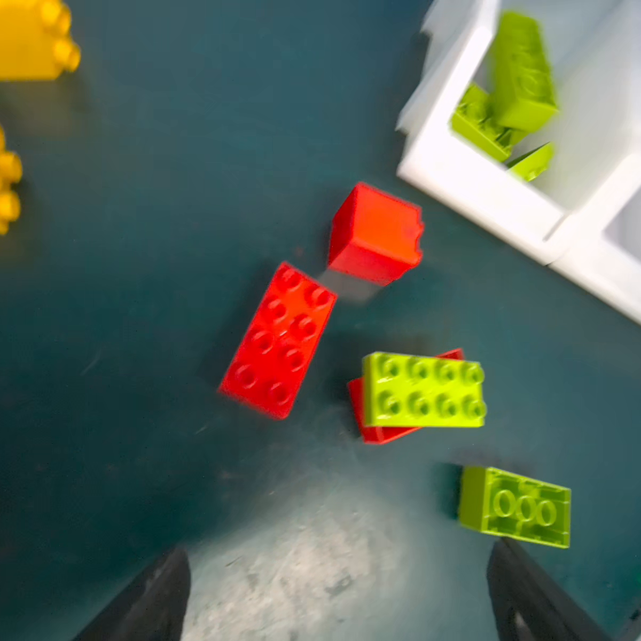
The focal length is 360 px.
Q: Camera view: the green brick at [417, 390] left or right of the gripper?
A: For alignment with the green brick at [417, 390], the direction of travel is right.
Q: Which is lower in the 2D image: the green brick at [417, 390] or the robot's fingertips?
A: In the 2D image, the robot's fingertips appear lower than the green brick at [417, 390].
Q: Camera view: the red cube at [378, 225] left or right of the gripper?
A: For alignment with the red cube at [378, 225], the direction of travel is right.
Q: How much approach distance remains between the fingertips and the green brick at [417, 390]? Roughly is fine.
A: Moving straight along its axis, the tool tip reaches the level of the green brick at [417, 390] after 8 cm.
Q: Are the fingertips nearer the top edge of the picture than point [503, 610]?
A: Yes.
